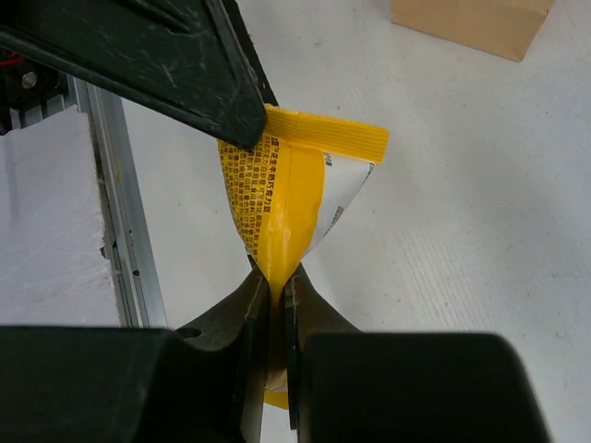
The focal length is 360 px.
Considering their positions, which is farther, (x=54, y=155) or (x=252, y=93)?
(x=54, y=155)

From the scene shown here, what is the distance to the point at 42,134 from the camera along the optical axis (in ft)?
1.266

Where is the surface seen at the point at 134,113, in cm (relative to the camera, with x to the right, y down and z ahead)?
(-16.2, -11.4, 36.1)

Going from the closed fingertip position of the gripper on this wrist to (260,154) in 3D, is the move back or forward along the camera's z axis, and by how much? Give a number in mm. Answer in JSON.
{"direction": "back", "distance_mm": 30}

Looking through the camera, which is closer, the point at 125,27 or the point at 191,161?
the point at 125,27

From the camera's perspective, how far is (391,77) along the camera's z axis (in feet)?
0.998

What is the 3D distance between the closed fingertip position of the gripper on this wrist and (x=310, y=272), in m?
0.143

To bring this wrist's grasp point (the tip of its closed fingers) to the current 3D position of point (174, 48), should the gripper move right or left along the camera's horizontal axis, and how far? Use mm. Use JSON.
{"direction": "left", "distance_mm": 27}

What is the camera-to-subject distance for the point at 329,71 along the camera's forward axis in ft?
1.046

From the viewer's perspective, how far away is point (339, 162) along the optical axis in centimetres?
12.6

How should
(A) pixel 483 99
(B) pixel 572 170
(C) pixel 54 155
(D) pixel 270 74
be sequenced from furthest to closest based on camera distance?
(C) pixel 54 155
(D) pixel 270 74
(A) pixel 483 99
(B) pixel 572 170

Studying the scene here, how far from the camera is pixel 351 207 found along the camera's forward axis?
0.958 feet

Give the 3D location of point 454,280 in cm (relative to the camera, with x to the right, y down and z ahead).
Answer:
(11.7, 3.9, 26.4)

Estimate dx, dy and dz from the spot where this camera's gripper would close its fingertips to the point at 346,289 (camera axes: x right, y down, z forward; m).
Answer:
(0.046, 0.032, 0.132)

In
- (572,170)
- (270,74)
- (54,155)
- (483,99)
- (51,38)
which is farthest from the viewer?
(54,155)

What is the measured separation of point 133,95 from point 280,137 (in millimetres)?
46

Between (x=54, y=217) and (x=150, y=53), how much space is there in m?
0.333

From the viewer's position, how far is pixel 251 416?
0.077 meters

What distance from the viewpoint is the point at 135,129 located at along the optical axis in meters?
0.357

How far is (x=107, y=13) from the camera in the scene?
94 mm

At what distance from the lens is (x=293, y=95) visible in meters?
0.323

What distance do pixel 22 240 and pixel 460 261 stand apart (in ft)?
1.352

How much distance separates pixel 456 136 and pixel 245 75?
230 mm

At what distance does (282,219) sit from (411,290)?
0.183 metres

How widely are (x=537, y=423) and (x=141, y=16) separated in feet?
0.379

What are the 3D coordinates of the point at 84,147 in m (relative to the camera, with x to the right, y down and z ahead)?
(-0.217, -0.082, 0.367)

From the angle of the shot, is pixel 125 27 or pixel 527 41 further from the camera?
pixel 527 41
